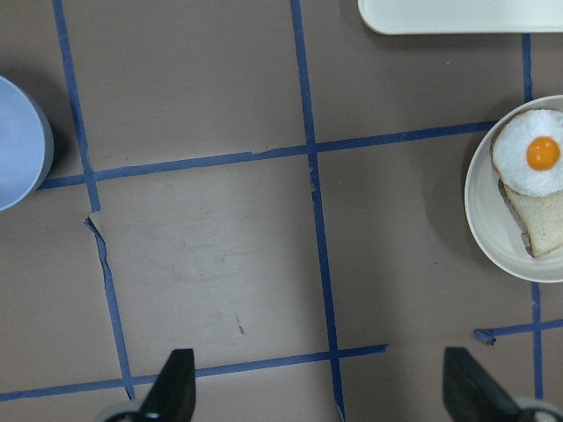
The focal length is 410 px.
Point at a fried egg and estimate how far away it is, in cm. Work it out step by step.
Pixel: (529, 145)
Edges: (527, 111), (527, 195)
Apparent span = 195 - 111 = 84 px
Real span ≈ 8.8 cm
Depth = focal length · real span / apparent span = 410 · 8.8 / 84 = 43.0 cm
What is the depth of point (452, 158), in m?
0.449
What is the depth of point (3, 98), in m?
0.409
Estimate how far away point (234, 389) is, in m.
0.476
